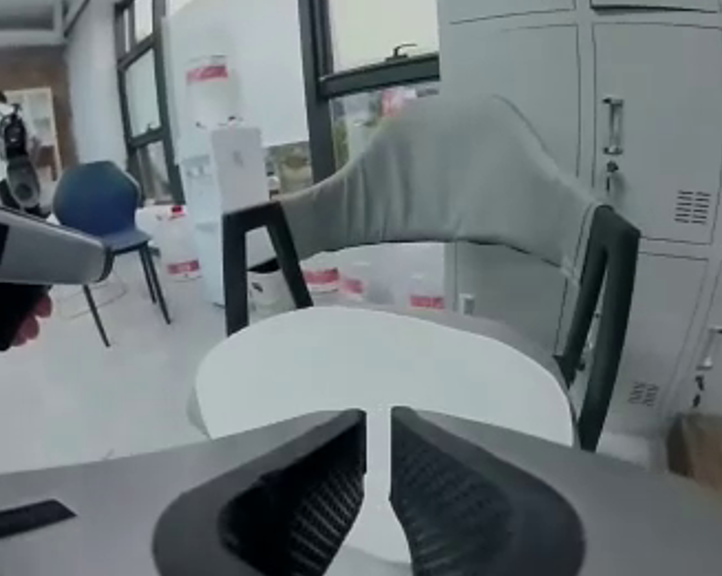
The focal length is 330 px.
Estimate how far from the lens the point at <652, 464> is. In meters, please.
0.643

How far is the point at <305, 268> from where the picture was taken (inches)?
54.5

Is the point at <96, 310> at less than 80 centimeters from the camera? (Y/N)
N

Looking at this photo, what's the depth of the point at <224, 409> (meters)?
0.339

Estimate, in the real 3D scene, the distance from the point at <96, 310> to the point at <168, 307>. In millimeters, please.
417

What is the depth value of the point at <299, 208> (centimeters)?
56.5

